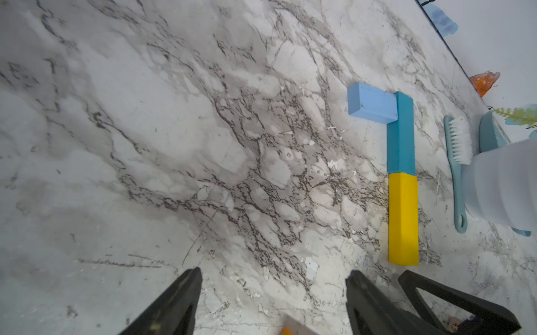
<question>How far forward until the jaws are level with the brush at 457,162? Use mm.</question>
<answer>192 mm</answer>
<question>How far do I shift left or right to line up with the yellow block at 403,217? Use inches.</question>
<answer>5 in right</answer>
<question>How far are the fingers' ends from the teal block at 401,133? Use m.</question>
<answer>0.21 m</answer>
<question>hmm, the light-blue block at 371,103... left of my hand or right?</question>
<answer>right</answer>
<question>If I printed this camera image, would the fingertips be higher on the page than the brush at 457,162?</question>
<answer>no</answer>
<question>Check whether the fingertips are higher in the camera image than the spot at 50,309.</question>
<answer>yes</answer>
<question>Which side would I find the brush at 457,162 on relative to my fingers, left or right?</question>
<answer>right</answer>
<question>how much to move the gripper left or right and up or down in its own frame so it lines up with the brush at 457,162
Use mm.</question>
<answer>278 mm right, then 28 mm down</answer>
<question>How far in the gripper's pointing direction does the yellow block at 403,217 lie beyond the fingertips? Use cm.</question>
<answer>9 cm</answer>
